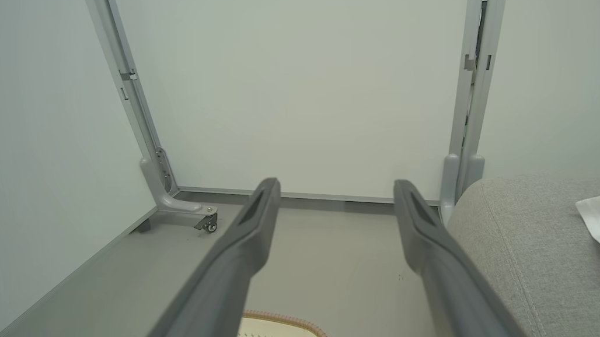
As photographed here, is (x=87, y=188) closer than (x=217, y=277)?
No

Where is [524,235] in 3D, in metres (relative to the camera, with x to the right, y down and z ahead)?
(0.273, 0.082, 0.323)

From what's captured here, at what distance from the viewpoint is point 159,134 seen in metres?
1.021

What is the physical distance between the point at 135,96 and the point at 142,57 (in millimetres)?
122

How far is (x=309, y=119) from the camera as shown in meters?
0.840

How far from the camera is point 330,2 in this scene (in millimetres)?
687

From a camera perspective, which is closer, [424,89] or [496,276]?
[496,276]

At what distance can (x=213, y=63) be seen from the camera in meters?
0.846

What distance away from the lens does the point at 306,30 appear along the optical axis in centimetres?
73.1

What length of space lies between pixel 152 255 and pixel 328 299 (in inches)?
22.41

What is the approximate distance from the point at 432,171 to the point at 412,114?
0.180 metres

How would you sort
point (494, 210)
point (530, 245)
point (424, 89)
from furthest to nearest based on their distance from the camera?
point (424, 89) > point (494, 210) > point (530, 245)

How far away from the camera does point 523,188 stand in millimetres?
399

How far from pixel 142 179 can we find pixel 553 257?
3.288ft

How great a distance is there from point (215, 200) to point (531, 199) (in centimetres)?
99.1

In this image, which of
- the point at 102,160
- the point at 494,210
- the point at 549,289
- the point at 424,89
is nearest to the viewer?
the point at 549,289

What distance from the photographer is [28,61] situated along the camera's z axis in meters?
0.628

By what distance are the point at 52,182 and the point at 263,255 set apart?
82.1cm

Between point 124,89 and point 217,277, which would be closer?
point 217,277

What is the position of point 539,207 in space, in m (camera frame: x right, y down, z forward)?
(0.318, 0.053, 0.350)

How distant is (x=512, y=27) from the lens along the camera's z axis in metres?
0.591

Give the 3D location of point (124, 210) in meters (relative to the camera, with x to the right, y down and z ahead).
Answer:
(-0.512, 0.122, 0.875)

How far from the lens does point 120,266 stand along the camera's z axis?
88.4cm
